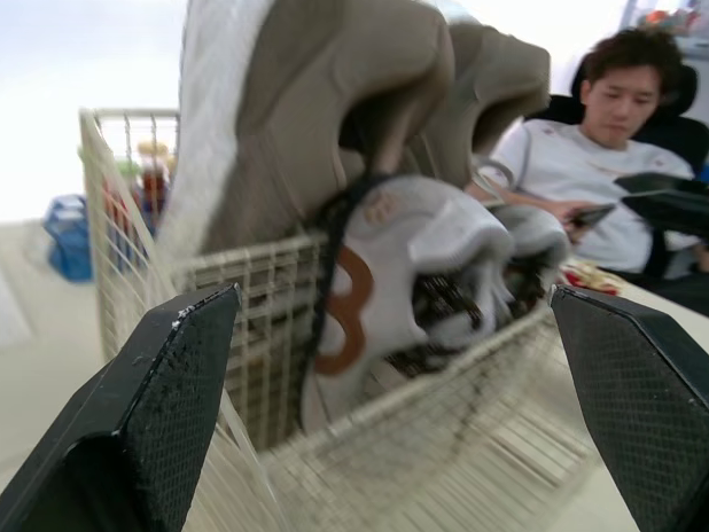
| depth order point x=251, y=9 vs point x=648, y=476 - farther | Point x=251, y=9 |
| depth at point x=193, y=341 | 2.9 inches |
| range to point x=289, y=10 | 6.9 inches |
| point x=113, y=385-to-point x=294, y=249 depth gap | 6.5 inches |
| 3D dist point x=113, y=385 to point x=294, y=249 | 6.6 inches |
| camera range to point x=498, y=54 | 10.0 inches |
